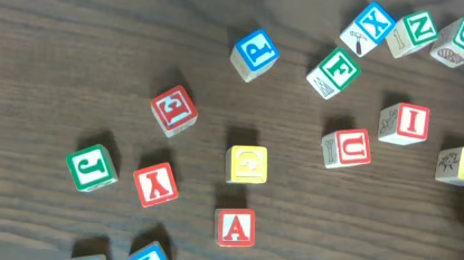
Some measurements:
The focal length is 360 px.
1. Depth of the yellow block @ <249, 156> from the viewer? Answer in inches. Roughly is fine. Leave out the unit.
12
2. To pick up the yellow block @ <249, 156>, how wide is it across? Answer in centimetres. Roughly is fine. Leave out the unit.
3
